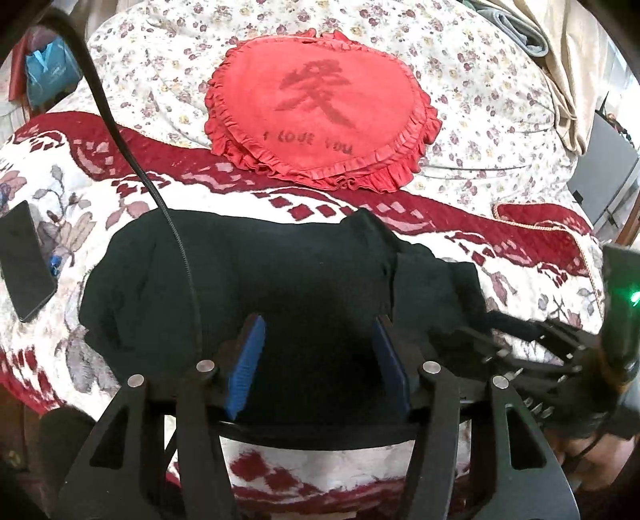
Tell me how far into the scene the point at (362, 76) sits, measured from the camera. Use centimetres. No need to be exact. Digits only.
32
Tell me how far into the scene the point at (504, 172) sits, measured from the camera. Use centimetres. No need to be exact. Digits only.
48
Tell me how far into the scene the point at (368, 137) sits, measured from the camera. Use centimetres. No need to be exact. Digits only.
34
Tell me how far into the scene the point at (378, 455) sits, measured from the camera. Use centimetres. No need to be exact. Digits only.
16
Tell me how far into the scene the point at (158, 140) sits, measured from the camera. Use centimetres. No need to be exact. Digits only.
37
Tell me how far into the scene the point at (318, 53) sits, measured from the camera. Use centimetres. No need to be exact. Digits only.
30
